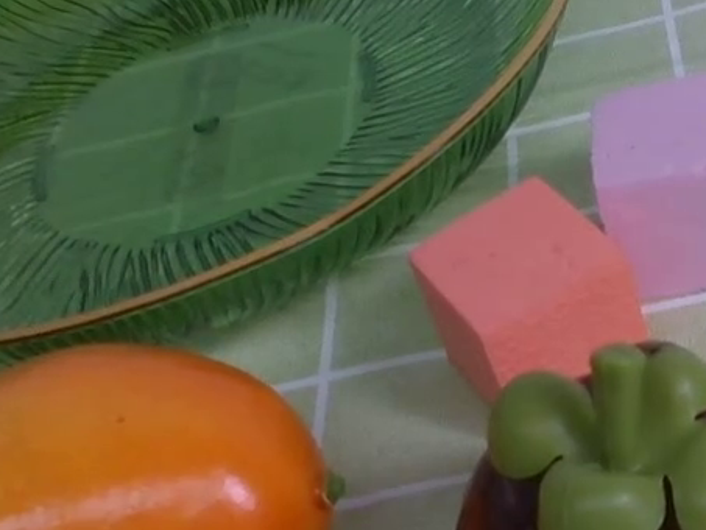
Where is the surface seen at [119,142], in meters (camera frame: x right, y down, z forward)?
(-0.071, -0.038, 0.453)

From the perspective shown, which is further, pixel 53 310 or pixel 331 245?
pixel 53 310

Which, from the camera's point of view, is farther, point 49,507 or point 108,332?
point 108,332

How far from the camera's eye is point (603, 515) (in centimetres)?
20.4

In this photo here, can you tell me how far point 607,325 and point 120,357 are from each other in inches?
3.94

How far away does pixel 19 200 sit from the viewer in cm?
44.5

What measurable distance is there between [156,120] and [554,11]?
0.154 m

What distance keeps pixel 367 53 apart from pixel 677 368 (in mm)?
254

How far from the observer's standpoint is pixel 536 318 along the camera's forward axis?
0.933 ft

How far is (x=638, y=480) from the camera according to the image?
0.206 m

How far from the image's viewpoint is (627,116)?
318 millimetres

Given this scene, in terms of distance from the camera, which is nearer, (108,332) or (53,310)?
(108,332)

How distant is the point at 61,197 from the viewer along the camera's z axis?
0.441m

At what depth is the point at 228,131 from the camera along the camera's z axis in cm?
43.9

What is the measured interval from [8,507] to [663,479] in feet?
0.412

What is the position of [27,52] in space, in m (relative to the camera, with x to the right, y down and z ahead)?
(-0.106, -0.070, 0.492)

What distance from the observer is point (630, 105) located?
1.052 ft

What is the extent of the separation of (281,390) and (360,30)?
0.503 feet

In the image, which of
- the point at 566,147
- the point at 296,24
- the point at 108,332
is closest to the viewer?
the point at 108,332

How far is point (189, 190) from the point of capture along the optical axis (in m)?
0.420

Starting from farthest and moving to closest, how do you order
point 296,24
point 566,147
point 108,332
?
point 296,24, point 566,147, point 108,332

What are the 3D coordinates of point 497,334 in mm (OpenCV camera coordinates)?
(29, 14, 283)
